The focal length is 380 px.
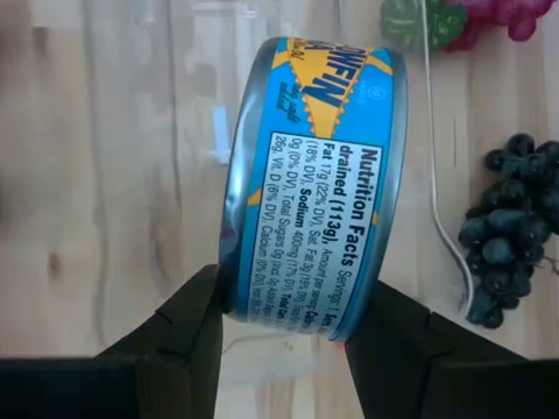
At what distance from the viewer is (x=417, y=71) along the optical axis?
0.292 m

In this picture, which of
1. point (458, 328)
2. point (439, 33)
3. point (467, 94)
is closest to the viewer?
point (458, 328)

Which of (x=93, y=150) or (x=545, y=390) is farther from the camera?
(x=93, y=150)

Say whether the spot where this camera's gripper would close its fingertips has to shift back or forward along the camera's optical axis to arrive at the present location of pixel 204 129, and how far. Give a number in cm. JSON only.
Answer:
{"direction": "forward", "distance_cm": 14.6}

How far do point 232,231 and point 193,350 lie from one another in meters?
0.027

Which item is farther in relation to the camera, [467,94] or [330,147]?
[467,94]

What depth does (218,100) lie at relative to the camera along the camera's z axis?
0.258m

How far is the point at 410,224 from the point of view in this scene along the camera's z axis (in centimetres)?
29.2

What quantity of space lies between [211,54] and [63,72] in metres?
0.098

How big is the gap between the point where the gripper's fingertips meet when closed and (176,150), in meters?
0.170

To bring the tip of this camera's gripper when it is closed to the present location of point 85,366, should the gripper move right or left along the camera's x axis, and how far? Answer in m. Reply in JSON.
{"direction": "left", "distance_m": 0.019}

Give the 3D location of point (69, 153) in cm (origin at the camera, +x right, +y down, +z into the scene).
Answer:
(-13.8, -3.7, 23.6)

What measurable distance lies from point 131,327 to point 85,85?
0.538 feet

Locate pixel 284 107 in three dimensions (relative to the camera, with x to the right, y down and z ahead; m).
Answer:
(0.001, -0.021, 0.078)

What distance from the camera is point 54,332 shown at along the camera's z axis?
9.25 inches

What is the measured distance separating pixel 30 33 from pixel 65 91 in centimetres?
4.2

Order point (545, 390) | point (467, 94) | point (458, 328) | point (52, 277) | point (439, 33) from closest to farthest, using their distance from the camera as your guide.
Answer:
point (545, 390) → point (458, 328) → point (52, 277) → point (439, 33) → point (467, 94)

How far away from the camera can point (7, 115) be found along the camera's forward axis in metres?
0.227

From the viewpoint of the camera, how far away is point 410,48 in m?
0.275

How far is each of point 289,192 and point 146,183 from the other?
0.195m

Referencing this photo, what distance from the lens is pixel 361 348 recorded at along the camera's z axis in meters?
0.087

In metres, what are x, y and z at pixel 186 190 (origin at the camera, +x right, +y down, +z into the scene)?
(-0.064, -0.013, 0.254)

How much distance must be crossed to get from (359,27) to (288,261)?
0.834ft

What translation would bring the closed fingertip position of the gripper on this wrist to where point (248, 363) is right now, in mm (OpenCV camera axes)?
(-24, 90, 156)

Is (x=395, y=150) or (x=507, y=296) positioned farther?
(x=507, y=296)

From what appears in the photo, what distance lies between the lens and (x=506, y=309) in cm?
29.3

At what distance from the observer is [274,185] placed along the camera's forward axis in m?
0.077
